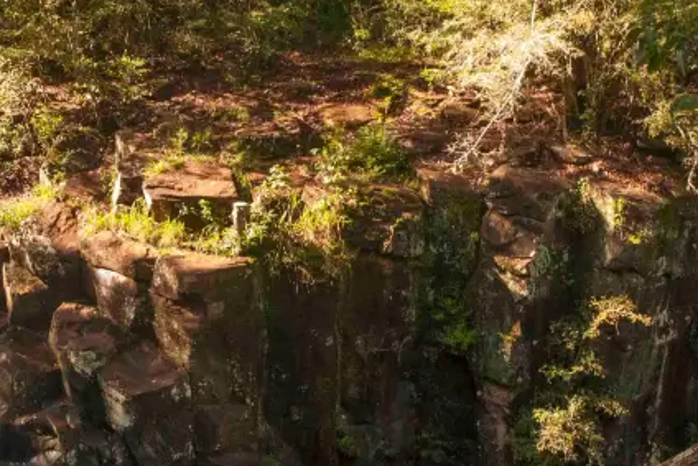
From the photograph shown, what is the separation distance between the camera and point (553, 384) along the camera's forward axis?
1337cm

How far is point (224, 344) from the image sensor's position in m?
12.3

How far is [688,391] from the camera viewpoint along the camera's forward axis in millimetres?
14592

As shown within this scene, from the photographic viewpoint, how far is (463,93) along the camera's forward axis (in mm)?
15856

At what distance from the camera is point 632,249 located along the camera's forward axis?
13.3 meters

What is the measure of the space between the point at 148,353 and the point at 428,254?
3.81 metres

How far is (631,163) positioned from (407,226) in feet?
10.7

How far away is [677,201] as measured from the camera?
45.1 ft

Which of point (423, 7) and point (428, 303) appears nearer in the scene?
point (428, 303)

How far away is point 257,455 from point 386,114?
5.84 metres

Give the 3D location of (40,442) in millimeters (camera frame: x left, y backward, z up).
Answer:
(3614, -11859, -2461)

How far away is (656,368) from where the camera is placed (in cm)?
1363

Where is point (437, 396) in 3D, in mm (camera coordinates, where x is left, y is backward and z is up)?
(-1116, -13792, -2117)

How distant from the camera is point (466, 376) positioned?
1373cm

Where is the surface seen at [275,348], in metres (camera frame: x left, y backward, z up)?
(0.92, -12.87, -1.43)

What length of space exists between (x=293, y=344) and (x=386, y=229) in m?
1.88

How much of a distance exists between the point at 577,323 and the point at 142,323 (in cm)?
537

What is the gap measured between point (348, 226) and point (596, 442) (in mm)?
3988

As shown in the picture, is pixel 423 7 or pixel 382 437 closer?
pixel 382 437

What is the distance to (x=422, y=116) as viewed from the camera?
50.8ft

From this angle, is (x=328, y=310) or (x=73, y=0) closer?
(x=328, y=310)
